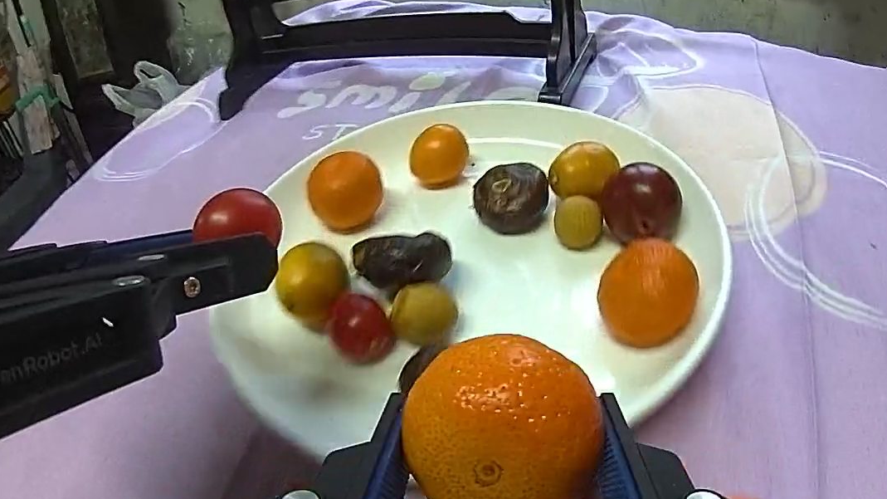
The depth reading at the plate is 19.8 cm.
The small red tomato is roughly 3.2 cm across.
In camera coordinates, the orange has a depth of 9.1 cm.
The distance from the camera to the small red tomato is 21.1 cm.
